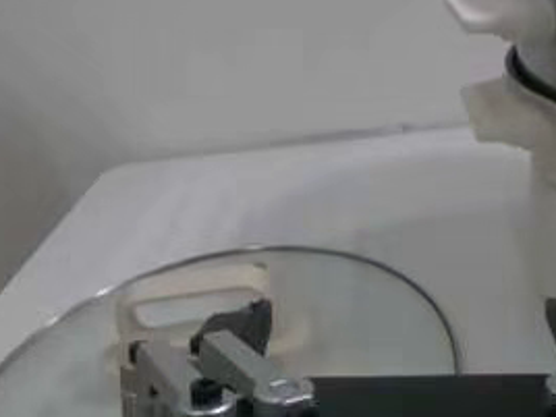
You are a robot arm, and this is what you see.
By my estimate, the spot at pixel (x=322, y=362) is 41.2cm from the camera.
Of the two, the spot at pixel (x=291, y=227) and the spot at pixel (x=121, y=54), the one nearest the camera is the spot at pixel (x=291, y=227).
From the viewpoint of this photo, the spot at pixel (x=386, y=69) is 70.4cm away.
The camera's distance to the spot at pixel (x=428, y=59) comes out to 69.3cm.
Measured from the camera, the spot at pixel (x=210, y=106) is 74.3cm away.
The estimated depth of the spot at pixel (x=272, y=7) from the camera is 68.7cm.
